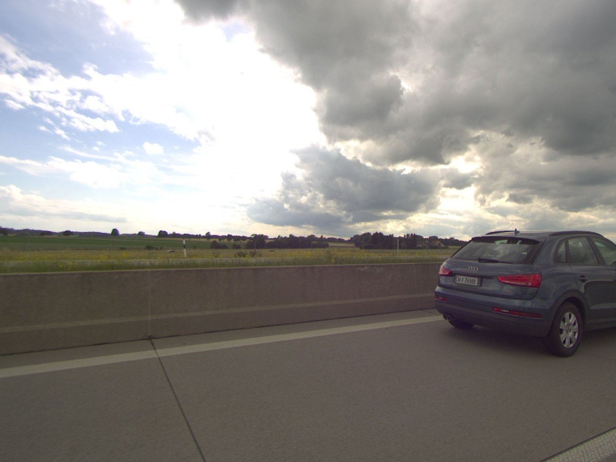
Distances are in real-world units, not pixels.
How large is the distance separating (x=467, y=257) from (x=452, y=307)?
38.6 inches

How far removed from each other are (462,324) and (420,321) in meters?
0.58

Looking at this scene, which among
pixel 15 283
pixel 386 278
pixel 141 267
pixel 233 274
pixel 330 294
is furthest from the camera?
pixel 233 274

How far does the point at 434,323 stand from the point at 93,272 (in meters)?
4.37

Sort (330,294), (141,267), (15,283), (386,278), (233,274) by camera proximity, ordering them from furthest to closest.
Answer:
(233,274)
(141,267)
(15,283)
(330,294)
(386,278)

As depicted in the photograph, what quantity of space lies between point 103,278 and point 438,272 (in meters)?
4.28

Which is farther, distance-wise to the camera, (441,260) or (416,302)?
(441,260)

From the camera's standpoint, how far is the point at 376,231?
428 cm

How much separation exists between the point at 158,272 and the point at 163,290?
0.26m

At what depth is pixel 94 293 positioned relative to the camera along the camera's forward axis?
5258 millimetres

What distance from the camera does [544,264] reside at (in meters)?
4.71

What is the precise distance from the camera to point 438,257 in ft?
13.3

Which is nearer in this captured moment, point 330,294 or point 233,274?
point 330,294

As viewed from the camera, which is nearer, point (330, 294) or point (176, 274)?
point (330, 294)

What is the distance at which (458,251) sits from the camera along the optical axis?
4.50 meters

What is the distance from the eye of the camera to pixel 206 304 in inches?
231

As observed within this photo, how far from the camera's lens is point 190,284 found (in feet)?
19.1

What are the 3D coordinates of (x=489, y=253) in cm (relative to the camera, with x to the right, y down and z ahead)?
(210, 24, 439)

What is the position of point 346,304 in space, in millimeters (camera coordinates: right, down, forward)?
(381, 692, 3798)

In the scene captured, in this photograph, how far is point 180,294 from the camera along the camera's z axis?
5.72 meters

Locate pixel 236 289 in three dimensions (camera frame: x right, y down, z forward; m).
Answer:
(-1.11, 0.87, 6.12)

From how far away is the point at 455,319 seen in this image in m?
3.98

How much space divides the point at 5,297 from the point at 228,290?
2705 mm
